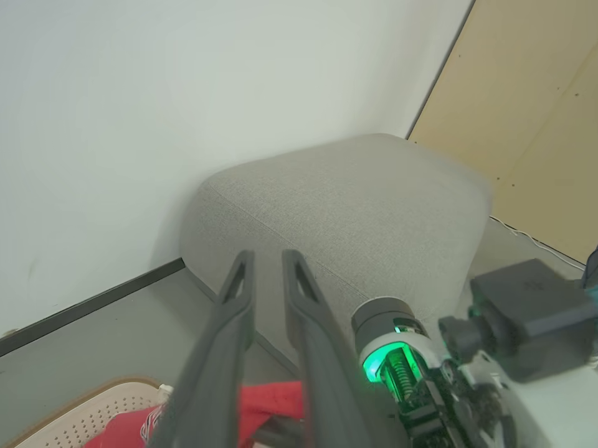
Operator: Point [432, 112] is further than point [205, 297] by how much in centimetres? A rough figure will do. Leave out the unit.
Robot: 96
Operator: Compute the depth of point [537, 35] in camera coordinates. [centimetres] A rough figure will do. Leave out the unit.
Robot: 138
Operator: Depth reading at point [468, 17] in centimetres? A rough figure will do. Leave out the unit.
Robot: 151
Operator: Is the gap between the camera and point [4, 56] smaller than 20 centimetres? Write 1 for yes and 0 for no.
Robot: 0
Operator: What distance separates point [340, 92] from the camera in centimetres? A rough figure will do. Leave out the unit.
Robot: 98
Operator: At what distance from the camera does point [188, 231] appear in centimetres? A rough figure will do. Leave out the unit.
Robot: 66
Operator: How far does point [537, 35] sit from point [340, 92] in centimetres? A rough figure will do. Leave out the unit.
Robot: 113
